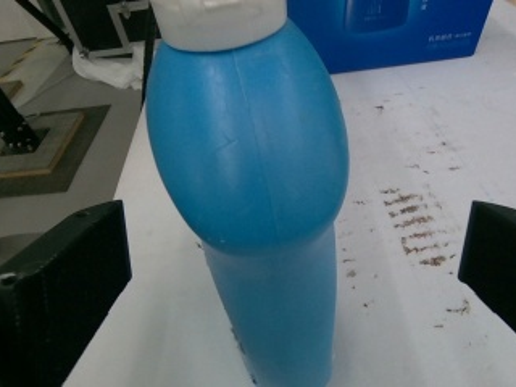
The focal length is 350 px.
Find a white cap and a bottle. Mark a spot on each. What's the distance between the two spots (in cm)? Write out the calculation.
White cap: pixel (202, 24), depth ≈ 7.6 cm
Bottle: pixel (245, 121), depth ≈ 7.7 cm
Gap in the image plane ≈ 2.3 cm
Depth gap = 7.7 − 7.6 = 0.1 cm
Distance = √(gap in the image plane² + depth gap²) = √(2.3² + 0.1²) = 2.3 cm
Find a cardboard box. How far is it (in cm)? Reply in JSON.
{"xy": [366, 34], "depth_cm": 37.7}
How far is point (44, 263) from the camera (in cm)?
6.3
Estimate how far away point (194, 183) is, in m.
0.080
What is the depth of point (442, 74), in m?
0.380
